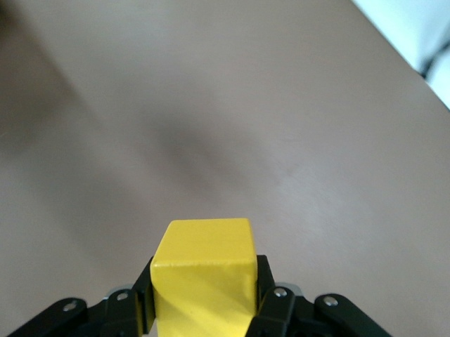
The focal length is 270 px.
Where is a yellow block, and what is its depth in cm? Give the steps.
Position in the image: (204, 266)
Edges: (151, 278), (256, 278)
Size in pixels = 256 - 151 = 105 px
Actual size ~ 4.9 cm
Depth = focal length * actual size / size in pixels = 270 * 4.9 / 105 = 12.6 cm
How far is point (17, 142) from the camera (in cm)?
41.3
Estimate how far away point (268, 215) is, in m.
0.387
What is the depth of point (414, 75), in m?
0.360
